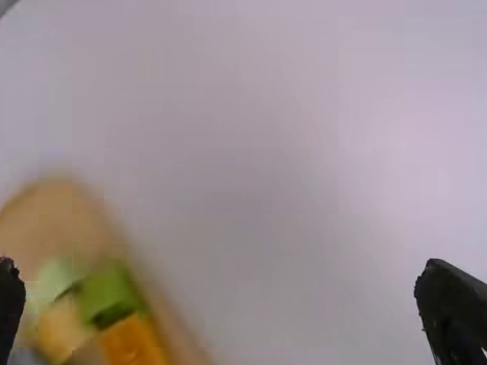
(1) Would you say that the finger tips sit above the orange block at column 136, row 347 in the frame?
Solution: Yes.
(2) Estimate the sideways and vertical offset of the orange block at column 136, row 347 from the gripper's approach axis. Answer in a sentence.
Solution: The gripper should go 4.9 centimetres to the left and 15.8 centimetres down.
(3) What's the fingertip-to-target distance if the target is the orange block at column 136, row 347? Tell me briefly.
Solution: About 19.2 centimetres.
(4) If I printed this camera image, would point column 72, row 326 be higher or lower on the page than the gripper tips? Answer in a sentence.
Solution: In the camera image, point column 72, row 326 appears lower than the gripper tips.
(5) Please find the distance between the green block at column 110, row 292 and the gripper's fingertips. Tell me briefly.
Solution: About 18.8 centimetres from the green block at column 110, row 292.
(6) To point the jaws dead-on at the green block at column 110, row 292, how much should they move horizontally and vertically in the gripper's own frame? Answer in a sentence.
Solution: To line the gripper up with the green block at column 110, row 292 in its own frame, it should move 6.6 centimetres to the left and 13.2 centimetres down.
